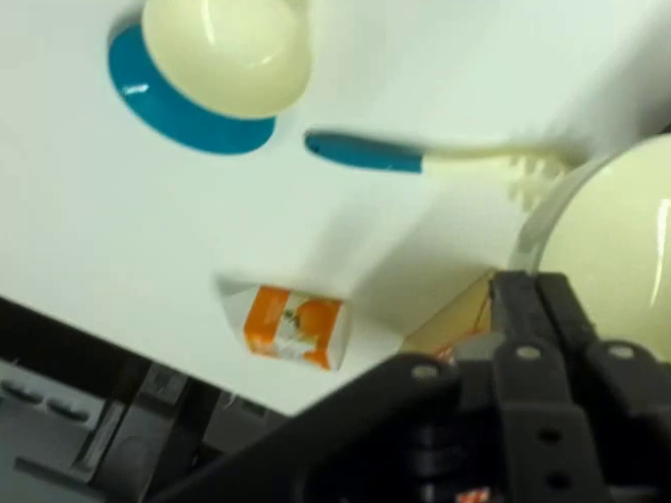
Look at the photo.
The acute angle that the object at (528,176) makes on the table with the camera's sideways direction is 12 deg.
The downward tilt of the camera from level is 32 deg.
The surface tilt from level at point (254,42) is 15 deg.
